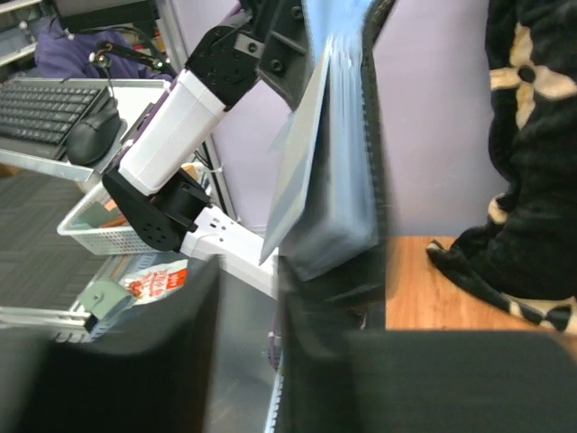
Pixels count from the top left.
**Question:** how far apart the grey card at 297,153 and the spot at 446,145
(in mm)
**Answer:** 645 millimetres

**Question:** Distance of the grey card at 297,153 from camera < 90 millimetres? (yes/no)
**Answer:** no

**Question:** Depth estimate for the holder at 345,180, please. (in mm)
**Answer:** 100 millimetres

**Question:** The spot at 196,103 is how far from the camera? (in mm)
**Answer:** 367 millimetres

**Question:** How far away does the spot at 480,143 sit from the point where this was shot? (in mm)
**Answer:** 678 millimetres

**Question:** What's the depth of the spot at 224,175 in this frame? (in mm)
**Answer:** 808 millimetres

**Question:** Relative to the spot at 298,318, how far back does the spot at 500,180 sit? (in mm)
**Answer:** 612 millimetres

